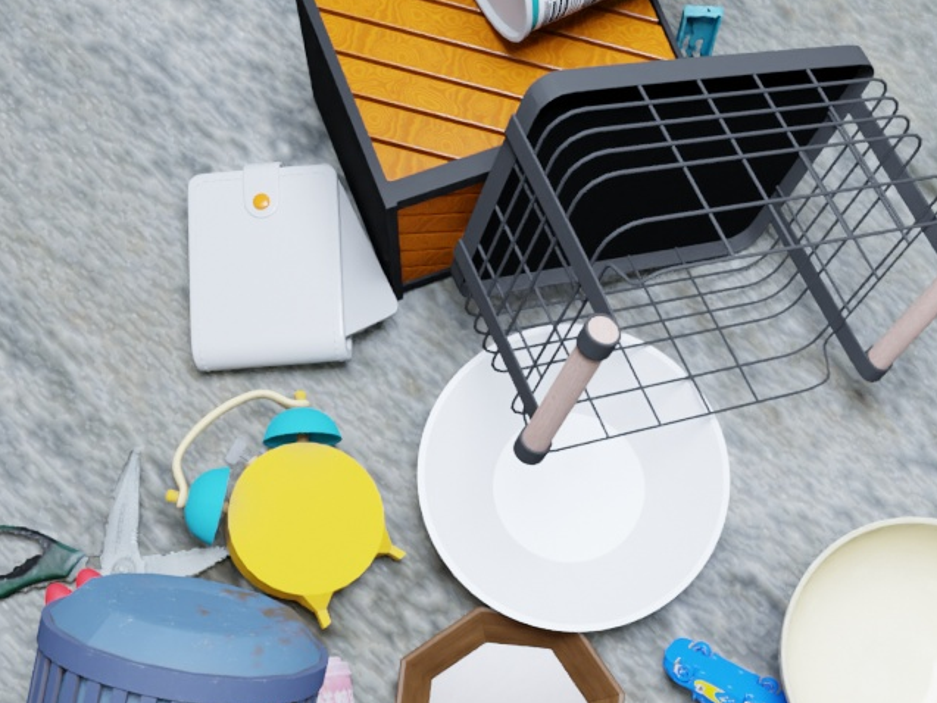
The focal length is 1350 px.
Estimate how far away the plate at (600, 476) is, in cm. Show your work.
Edges: (415, 482), (731, 482)
Physical size ~ 17.9 cm
Size in pixels = 731 - 415 = 316 px
Depth = focal length * physical size / size in pixels = 1350 * 17.9 / 316 = 76.5 cm
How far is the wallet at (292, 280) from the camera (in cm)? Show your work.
Edges: (189, 300), (398, 300)
Physical size ~ 12.0 cm
Size in pixels = 398 - 189 = 209 px
Depth = focal length * physical size / size in pixels = 1350 * 12.0 / 209 = 77.5 cm
